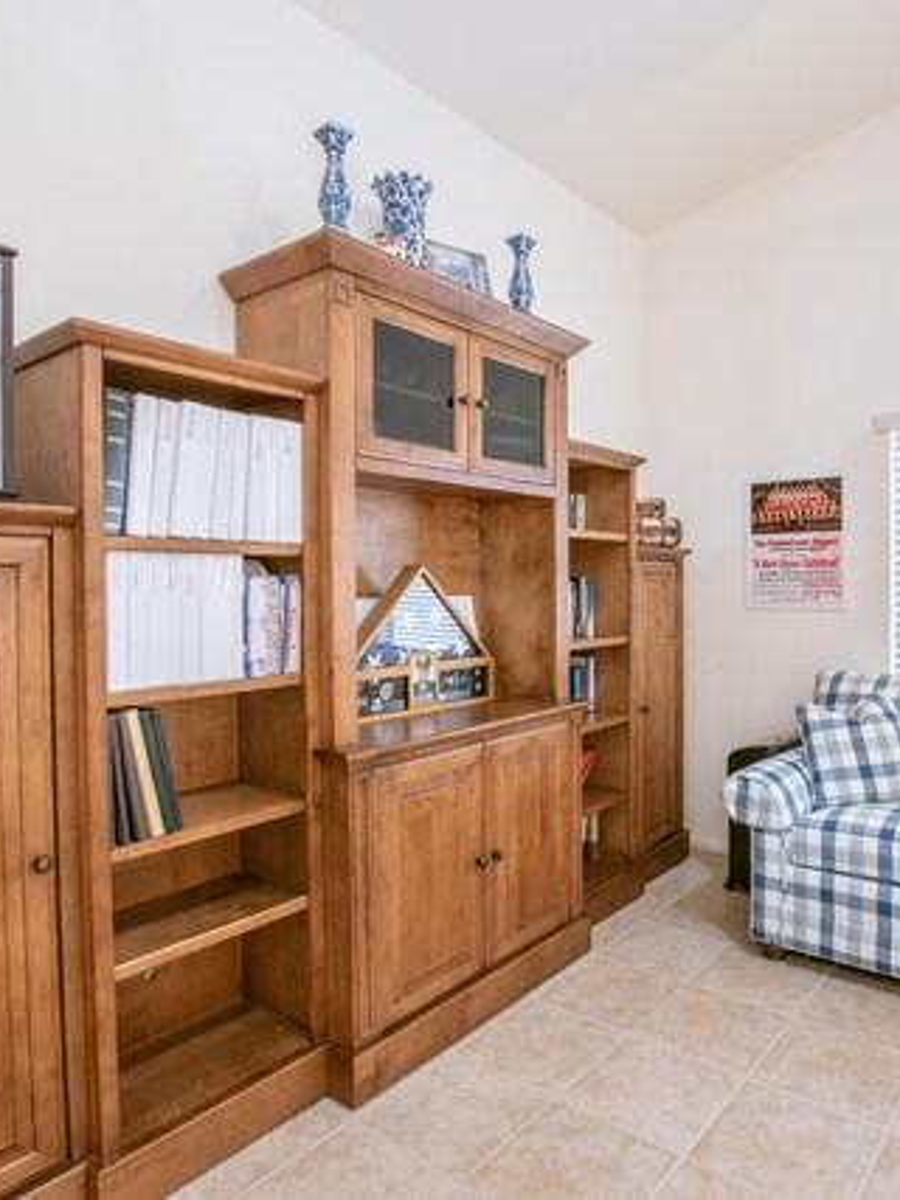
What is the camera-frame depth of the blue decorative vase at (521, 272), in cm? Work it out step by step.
Edge pixels: (521, 232), (519, 310)
True size across the line of sight ~ 27.2 cm
Size in pixels = sqrt((521 - 519)**2 + (310 - 232)**2) = 78 px
Focal length ~ 810 px
Depth = focal length * true size / size in pixels = 810 * 27.2 / 78 = 282.5 cm
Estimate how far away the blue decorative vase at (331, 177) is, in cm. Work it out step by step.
Edge pixels: (333, 121), (333, 231)
True size across the line of sight ~ 29.0 cm
Size in pixels = 231 - 121 = 110 px
Depth = focal length * true size / size in pixels = 810 * 29.0 / 110 = 213.5 cm
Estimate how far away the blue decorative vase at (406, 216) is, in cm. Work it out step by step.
Edge pixels: (407, 170), (408, 259)
True size across the line of sight ~ 25.9 cm
Size in pixels = sqrt((408 - 407)**2 + (259 - 170)**2) = 89 px
Depth = focal length * true size / size in pixels = 810 * 25.9 / 89 = 235.7 cm
